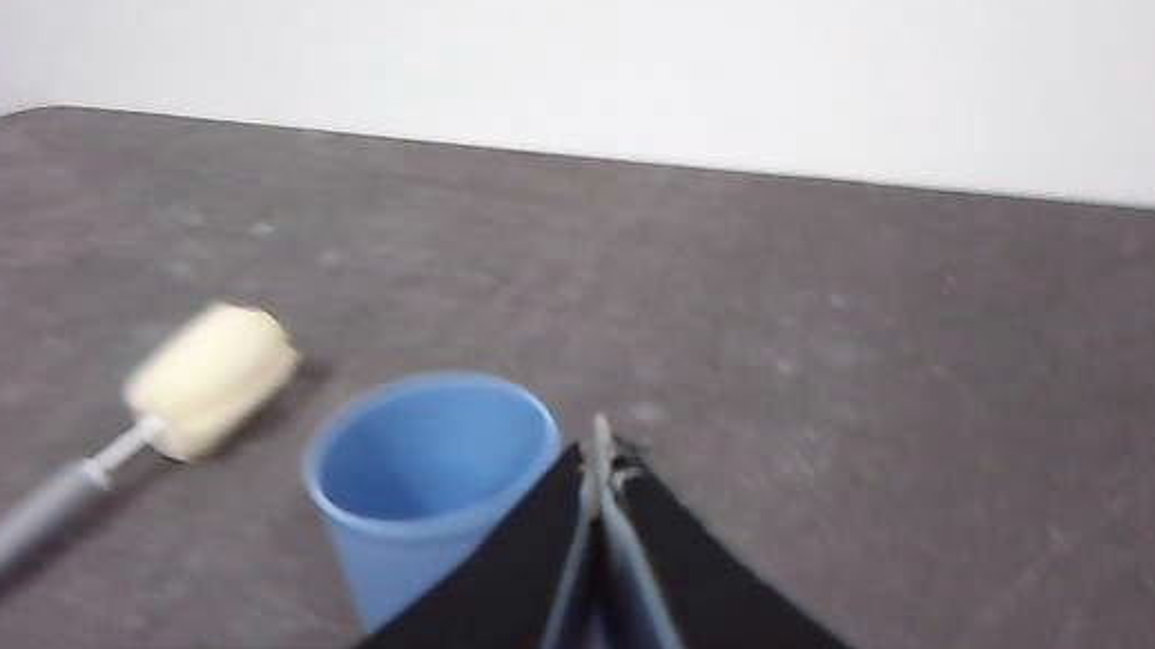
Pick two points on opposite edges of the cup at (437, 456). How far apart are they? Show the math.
Actual span ~ 7.7 cm
Edges: (330, 541), (525, 388)
Apparent span = sqrt((525 - 330)**2 + (541 - 388)**2) = 248 px
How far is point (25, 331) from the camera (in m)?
0.619
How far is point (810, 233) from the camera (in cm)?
69.0
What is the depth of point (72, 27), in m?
0.934
